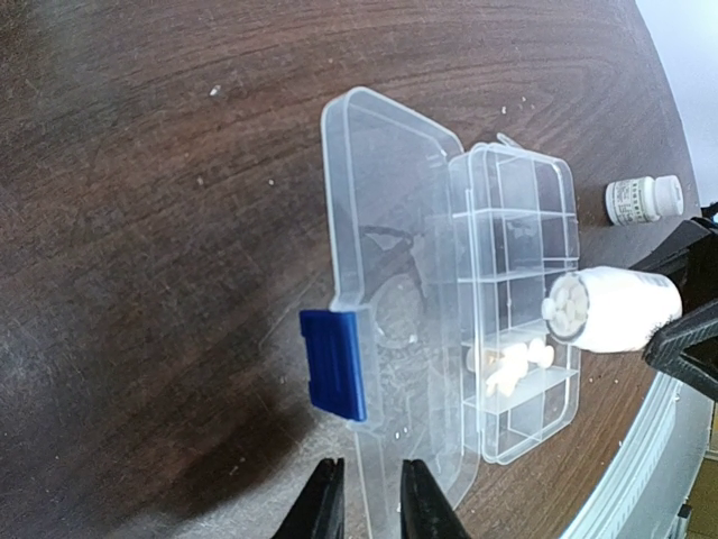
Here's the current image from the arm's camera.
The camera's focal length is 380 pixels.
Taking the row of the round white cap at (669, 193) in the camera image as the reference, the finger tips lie below it.
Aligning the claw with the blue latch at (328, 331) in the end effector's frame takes 1 cm left and 4 cm up.
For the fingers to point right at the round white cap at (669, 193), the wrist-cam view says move up.
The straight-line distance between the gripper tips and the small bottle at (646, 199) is 22 cm.
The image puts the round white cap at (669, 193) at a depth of 18 cm.
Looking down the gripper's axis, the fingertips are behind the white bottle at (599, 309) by 3 cm.
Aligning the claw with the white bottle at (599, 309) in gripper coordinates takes 8 cm right and 3 cm up.
